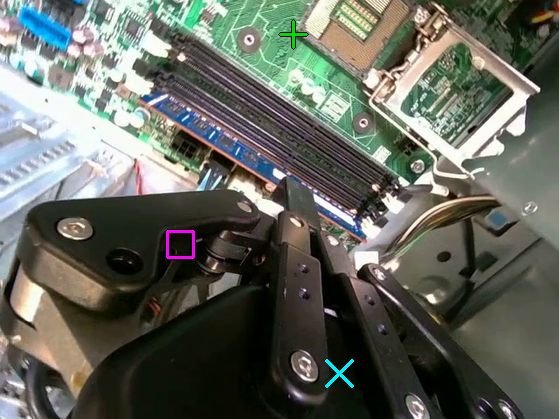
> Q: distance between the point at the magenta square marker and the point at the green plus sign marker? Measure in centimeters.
13.0 cm
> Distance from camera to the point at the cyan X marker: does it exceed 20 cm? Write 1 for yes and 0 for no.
0
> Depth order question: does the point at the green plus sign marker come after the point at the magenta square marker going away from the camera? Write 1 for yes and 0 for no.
1
